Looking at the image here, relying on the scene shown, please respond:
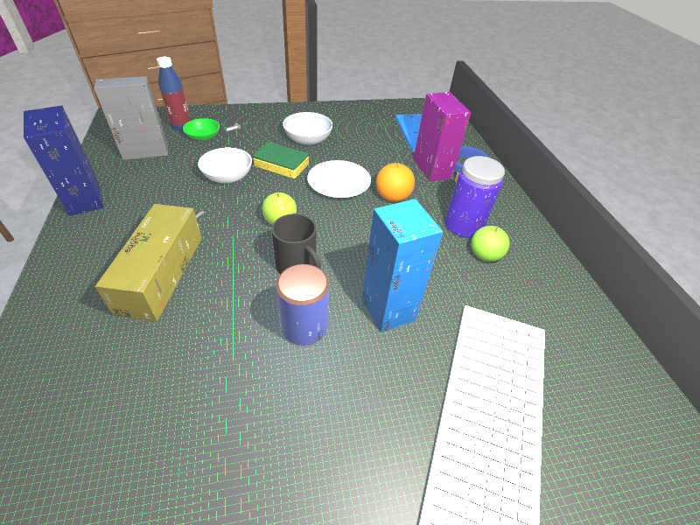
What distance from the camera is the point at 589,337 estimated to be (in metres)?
0.660

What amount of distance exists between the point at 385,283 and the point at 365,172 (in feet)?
1.359

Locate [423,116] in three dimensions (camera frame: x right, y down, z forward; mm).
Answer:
(164, -327, 906)

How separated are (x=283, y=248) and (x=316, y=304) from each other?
146 millimetres

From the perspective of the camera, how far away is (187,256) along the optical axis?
2.333ft

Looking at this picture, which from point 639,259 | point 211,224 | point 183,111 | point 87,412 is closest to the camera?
point 87,412

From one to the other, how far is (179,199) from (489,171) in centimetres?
61.5

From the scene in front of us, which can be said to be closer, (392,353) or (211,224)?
(392,353)

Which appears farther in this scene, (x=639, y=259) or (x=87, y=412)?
(x=639, y=259)

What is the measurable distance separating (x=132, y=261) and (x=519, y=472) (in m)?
0.613

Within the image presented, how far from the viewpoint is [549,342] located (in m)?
0.649

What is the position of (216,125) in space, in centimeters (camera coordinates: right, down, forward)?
(-33.5, -34.3, 101.2)

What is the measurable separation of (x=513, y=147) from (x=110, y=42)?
6.547ft

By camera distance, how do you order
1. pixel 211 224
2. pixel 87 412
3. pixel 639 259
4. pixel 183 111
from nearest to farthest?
pixel 87 412 < pixel 639 259 < pixel 211 224 < pixel 183 111

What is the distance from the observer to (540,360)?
60.9cm

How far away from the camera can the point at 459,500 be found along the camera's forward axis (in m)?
0.471

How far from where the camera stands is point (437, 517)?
0.457 metres

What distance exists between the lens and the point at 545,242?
81.2 centimetres

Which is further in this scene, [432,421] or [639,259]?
[639,259]

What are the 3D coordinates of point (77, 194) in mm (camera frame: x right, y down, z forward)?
(-515, -128, 762)

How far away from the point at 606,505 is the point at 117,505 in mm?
580

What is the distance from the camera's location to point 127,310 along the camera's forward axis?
24.29 inches

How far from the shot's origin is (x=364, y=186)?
88.0cm
